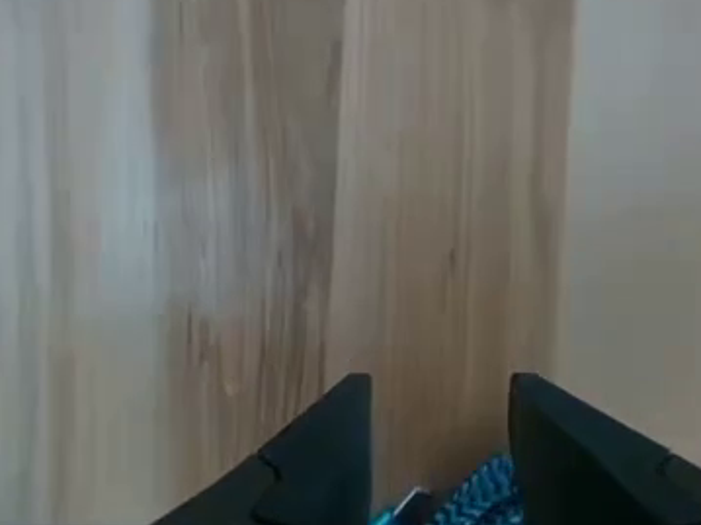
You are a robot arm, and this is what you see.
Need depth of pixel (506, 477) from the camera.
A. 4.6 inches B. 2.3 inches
A
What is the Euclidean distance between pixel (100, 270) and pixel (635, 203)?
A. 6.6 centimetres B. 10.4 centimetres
B
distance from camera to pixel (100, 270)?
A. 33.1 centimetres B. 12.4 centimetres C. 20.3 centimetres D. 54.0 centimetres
B
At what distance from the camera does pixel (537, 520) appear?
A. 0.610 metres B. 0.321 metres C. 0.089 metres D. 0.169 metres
C
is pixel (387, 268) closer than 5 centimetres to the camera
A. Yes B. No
B
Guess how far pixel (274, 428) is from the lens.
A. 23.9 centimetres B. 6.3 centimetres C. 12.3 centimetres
C
